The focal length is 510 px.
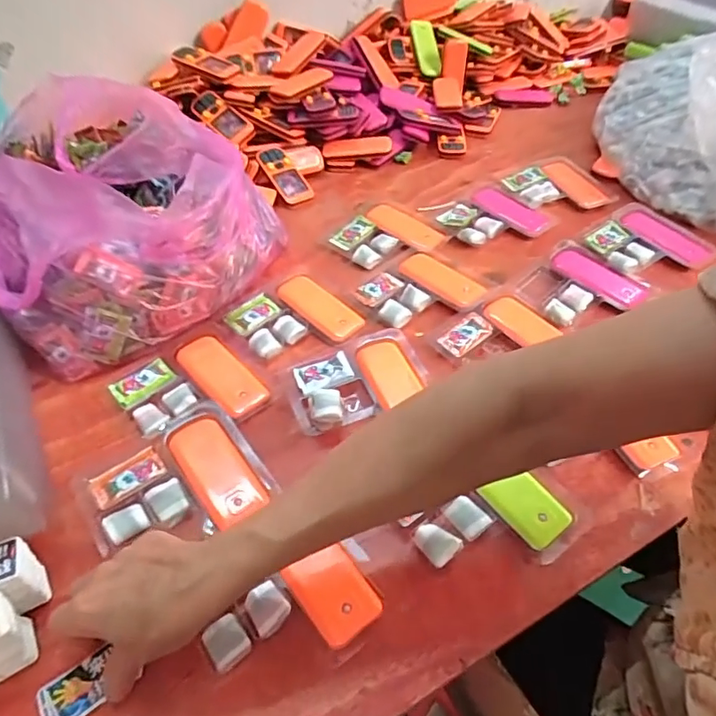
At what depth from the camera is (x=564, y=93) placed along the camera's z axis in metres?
0.969

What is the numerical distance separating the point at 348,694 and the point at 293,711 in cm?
3.5

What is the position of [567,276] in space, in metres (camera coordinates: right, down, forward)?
(0.240, -0.092, 0.581)

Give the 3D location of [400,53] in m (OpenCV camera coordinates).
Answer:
(0.077, -0.542, 0.920)

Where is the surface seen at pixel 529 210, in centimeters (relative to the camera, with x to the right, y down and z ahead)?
(23.0, -19.7, 68.4)

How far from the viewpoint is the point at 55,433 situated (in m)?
0.469

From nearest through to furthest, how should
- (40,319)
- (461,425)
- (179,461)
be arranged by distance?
(461,425), (179,461), (40,319)

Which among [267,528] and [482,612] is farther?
[482,612]

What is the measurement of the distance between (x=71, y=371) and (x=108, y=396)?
55mm

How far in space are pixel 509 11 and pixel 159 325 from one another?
976mm

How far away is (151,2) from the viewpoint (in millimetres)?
864

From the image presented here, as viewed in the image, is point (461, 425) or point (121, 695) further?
point (121, 695)

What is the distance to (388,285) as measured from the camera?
1.889ft

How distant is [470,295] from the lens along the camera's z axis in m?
0.565

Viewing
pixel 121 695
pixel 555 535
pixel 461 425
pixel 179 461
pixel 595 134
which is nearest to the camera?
pixel 461 425

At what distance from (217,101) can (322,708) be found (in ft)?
2.515

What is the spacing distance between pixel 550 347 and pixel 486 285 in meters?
0.312

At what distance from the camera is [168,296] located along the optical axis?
49.0 centimetres

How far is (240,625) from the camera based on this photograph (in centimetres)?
33.8

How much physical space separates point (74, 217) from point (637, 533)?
0.534m

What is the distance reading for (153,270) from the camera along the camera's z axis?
48.9cm

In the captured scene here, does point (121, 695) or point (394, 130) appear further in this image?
point (394, 130)

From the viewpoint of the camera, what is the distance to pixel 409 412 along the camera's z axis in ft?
0.943
